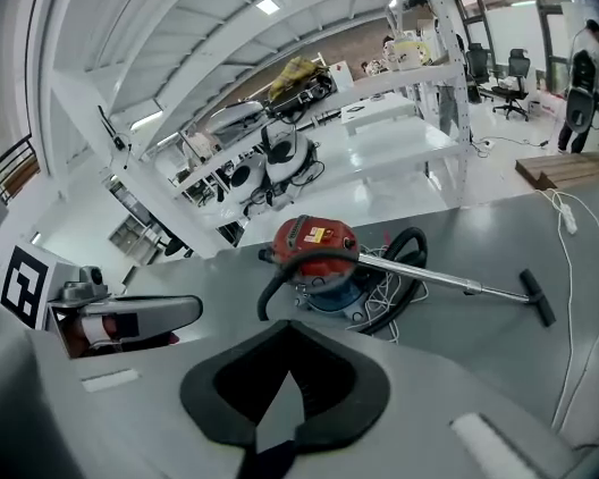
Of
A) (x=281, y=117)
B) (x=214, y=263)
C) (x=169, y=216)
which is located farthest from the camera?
(x=214, y=263)

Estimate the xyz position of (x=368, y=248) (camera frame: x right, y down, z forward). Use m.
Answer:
(0.387, 0.049, 0.931)

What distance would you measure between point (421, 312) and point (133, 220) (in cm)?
530.3

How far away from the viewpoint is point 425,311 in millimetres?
595

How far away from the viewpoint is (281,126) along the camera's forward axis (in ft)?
2.294

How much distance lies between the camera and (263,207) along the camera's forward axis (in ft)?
3.557

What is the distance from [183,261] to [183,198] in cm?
106.8

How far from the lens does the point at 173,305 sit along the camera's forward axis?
4.69 inches

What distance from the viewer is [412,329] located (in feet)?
1.906

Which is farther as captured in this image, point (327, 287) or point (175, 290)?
point (175, 290)

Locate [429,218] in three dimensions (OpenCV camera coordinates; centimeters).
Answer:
(74.6, -11.5, 85.1)

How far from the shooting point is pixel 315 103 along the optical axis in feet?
1.992

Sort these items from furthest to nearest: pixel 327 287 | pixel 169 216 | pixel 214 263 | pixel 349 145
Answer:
pixel 214 263
pixel 169 216
pixel 349 145
pixel 327 287

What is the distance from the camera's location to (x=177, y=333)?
3.726 ft

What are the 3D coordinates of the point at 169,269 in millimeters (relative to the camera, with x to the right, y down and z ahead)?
(-1847, 444, 2056)

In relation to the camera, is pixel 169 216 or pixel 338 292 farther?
pixel 169 216

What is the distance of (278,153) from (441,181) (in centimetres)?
128.5

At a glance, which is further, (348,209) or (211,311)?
(348,209)

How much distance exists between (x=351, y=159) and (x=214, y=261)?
1481mm

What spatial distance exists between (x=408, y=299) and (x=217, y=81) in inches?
62.87

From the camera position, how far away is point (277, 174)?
94.7cm

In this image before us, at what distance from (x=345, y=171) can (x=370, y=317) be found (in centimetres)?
72.9

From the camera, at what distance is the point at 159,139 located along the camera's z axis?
95.4 centimetres
